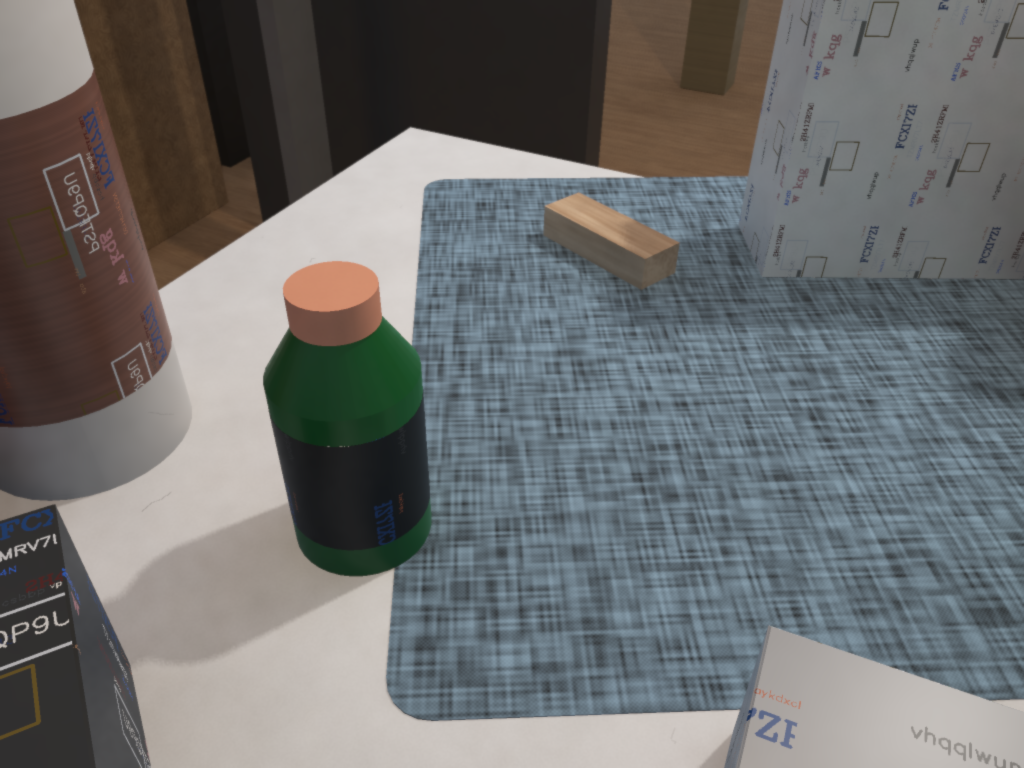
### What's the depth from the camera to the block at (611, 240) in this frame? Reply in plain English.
That's 47.9 cm.

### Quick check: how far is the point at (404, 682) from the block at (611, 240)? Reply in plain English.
Straight line: 28.3 cm.

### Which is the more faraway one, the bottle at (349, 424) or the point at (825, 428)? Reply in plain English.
The farther one is the point at (825, 428).

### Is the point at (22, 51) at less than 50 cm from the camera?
yes

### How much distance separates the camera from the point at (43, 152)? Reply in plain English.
It's roughly 27.3 cm from the lens.

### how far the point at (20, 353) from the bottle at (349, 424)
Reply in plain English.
That's roughly 12.9 cm.

